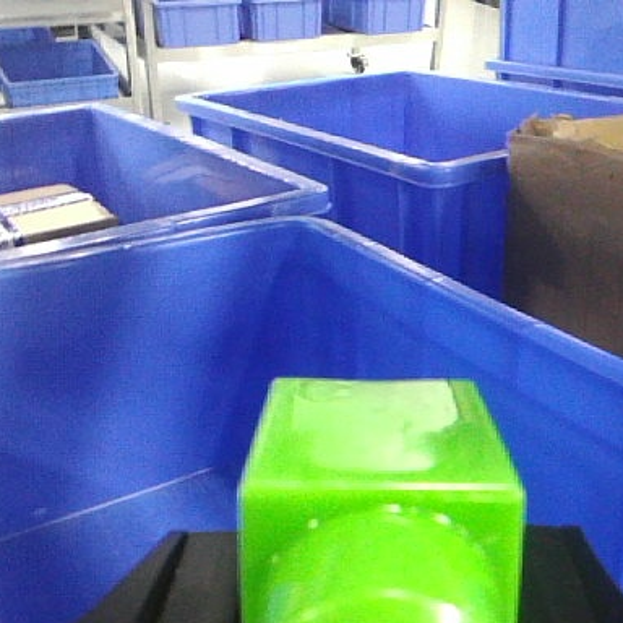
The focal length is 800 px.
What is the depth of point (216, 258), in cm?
45.9
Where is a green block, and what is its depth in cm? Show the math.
Pixel: (382, 552)
Endpoints: (240, 578), (519, 578)
Apparent span = 519 − 240 = 279 px
Actual span ≈ 3.1 cm
Depth = focal length × actual span ÷ apparent span = 800 × 3.1 ÷ 279 = 8.9 cm
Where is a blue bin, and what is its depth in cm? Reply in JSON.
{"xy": [70, 372], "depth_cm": 43.5}
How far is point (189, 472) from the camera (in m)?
0.501
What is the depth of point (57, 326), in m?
0.422
